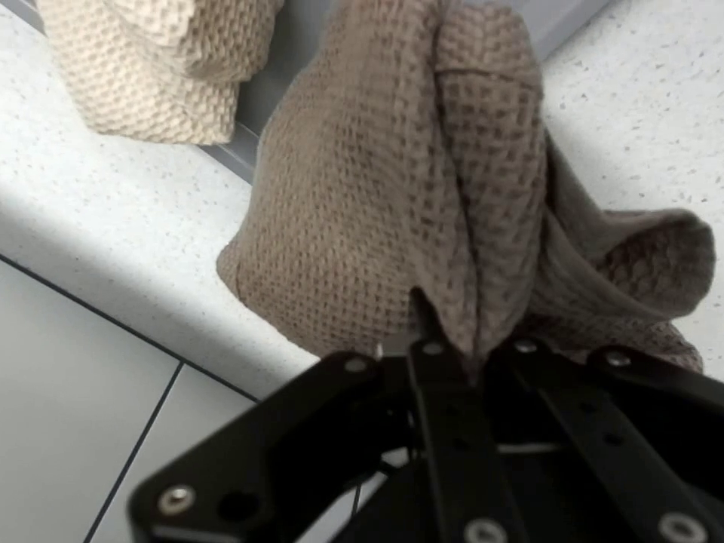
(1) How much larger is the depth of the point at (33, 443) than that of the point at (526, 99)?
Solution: 269 mm.
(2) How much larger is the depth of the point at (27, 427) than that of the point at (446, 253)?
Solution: 262 mm.
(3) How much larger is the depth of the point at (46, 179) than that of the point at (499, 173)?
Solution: 251 mm.
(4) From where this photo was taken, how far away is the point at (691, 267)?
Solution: 140 mm.
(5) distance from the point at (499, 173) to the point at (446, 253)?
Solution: 21 mm.
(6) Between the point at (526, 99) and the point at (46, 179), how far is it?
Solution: 359 mm.
